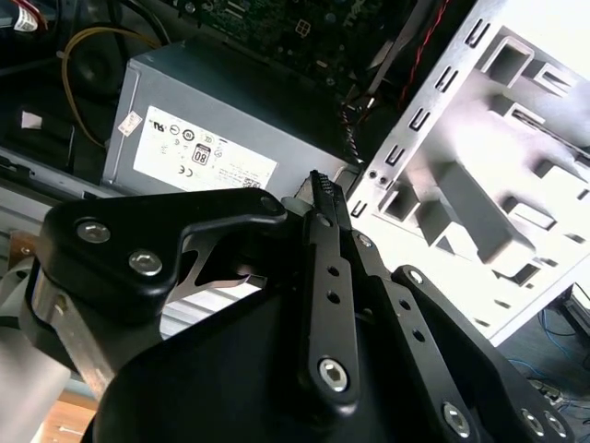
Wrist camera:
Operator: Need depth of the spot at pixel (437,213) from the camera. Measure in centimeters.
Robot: 38.8 cm.
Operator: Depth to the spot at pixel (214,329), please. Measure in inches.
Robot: 2.9 in.
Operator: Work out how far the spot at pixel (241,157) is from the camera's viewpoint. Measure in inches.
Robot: 8.4 in.
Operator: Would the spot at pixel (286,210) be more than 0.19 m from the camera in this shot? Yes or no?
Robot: No.
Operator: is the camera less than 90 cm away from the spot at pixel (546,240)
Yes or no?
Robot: Yes.
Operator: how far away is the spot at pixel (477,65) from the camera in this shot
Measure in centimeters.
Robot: 29.2 cm.
